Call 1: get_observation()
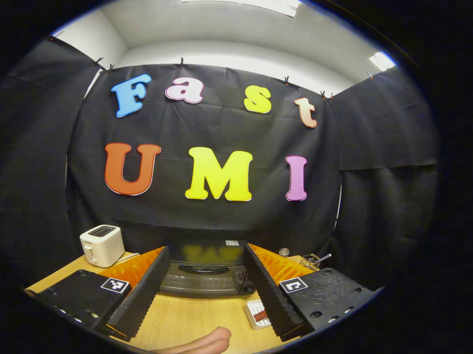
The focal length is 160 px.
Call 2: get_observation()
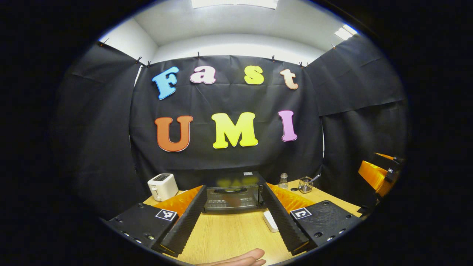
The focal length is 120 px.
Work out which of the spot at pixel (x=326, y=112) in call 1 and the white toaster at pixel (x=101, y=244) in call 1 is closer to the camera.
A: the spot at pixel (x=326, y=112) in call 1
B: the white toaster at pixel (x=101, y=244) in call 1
B
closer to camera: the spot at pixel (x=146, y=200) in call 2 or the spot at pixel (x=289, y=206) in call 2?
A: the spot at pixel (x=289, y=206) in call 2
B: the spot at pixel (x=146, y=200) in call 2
A
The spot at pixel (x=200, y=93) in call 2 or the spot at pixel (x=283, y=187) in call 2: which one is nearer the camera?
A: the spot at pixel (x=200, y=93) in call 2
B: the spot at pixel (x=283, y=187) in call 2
B
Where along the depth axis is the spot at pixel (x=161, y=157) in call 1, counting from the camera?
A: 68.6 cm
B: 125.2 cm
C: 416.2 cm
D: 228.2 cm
A
